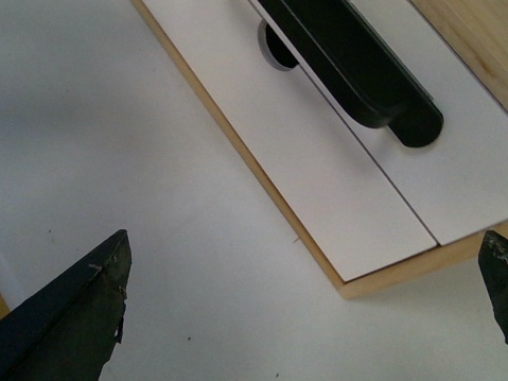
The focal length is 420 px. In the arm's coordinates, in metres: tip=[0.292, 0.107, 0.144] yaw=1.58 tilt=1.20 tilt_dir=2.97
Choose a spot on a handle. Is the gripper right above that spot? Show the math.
Handle: pixel (345, 52)
Where the gripper would land: (122, 368)
Gap right in the picture ≈ 0.051 m
Gap up in the picture ≈ 0.125 m
Picture right, in the arm's axes = (cos(yaw), sin(yaw)) = (cos(1.58), sin(1.58)) = (-0.009, 1.000)
Picture up, in the arm's axes = (-sin(yaw), cos(yaw)) = (-1.000, -0.009)
Move = gap right * picture right + gap up * picture up = 0.051 * (-0.009, 1.000) + 0.125 * (-1.000, -0.009) = (-0.125, 0.050) m
New position = tip + move = (0.292, 0.107) + (-0.125, 0.050) = (0.167, 0.157) m
Length of the move = sqrt((-0.125)^2 + 0.050^2) = 0.135 m
Lined up (within 0.02 m)? 0.135 >= 0.02, so no
